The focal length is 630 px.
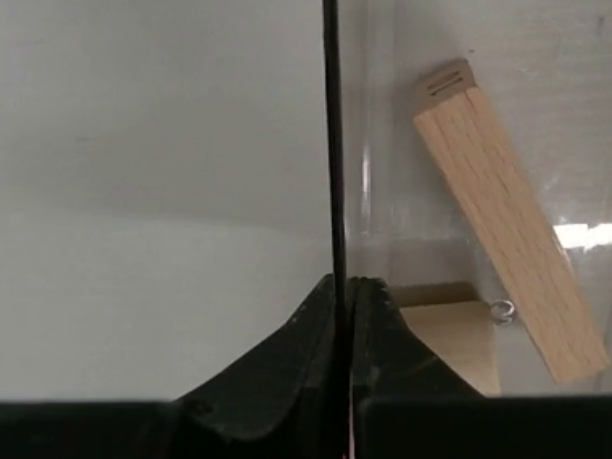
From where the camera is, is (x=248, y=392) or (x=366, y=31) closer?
(x=248, y=392)

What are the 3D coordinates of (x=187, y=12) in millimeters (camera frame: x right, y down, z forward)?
(-26, -48, 142)

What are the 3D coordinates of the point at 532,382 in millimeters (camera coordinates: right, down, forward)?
(62, 42, 168)

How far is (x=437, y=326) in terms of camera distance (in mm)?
157

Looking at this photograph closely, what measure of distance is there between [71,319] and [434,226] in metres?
0.11

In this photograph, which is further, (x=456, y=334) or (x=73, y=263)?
(x=73, y=263)

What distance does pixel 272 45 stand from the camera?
14.2 centimetres

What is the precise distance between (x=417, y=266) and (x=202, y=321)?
0.06 m

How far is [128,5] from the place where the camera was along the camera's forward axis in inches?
5.65

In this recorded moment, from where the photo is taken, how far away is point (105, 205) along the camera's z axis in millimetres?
169

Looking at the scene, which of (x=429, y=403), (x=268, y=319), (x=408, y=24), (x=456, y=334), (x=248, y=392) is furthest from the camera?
(x=268, y=319)

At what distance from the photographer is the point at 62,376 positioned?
0.655ft

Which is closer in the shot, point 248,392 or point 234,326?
point 248,392

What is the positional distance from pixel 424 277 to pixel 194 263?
0.06 metres

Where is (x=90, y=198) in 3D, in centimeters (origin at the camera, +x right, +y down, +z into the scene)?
(-5.5, -0.8, 16.9)

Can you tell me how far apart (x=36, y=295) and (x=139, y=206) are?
4.5 cm

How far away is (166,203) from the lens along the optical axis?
0.17 meters

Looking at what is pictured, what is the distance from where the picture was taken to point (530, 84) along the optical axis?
0.13 meters

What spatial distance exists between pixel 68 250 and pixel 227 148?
0.06 m

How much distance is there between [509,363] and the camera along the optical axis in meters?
0.17

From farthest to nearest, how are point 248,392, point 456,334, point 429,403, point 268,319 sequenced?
point 268,319
point 456,334
point 248,392
point 429,403

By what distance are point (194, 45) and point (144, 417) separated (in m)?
0.12

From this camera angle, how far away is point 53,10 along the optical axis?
0.482ft
